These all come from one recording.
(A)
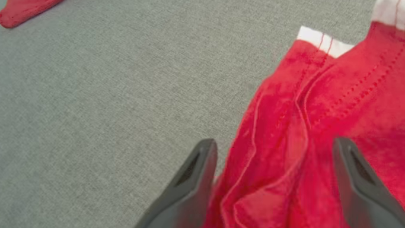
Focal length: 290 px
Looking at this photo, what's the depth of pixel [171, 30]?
About 10.4 in from the camera.
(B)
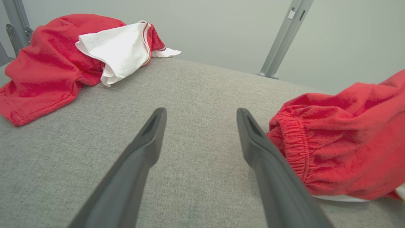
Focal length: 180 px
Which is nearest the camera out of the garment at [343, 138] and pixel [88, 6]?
The garment at [343, 138].
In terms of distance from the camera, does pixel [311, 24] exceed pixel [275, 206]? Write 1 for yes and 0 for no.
1
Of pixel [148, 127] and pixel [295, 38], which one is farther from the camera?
Pixel [295, 38], it's more distant.
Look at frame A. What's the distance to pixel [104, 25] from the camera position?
Roughly 11.9 in from the viewpoint.
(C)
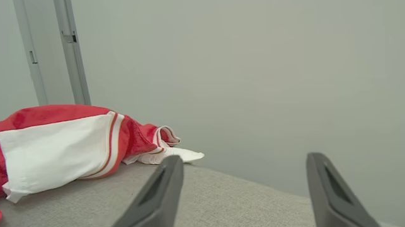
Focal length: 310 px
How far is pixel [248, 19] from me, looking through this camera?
The depth is 25.0 in.
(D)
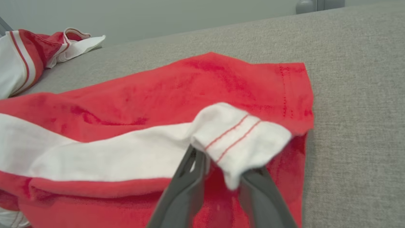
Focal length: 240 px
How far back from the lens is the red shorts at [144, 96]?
It's about 7.3 in away.
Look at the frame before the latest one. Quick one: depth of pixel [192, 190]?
Close to 14.2 in.
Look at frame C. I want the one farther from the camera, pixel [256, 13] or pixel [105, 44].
Pixel [105, 44] is more distant.
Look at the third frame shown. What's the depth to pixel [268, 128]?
Approximately 26.5 in.
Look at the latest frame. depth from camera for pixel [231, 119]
Around 3.5 in.
